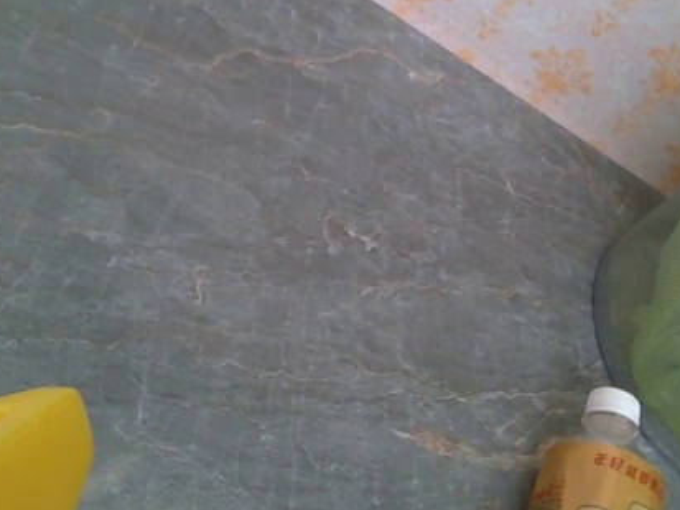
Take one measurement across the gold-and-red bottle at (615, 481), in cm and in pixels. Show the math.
Actual size ≈ 6.4 cm
Edges: (535, 481), (662, 481)
Apparent size = 662 - 535 = 127 px
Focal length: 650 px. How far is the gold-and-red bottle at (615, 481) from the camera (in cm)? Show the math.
Distance from the camera = focal length * actual size / apparent size = 650 * 6.4 / 127 = 32.8 cm
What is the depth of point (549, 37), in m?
0.53
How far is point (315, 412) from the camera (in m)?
0.34
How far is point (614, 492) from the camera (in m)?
0.32
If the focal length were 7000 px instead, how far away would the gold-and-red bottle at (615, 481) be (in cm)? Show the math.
Distance from the camera = focal length * actual size / apparent size = 7000 * 6.4 / 127 = 352.8 cm
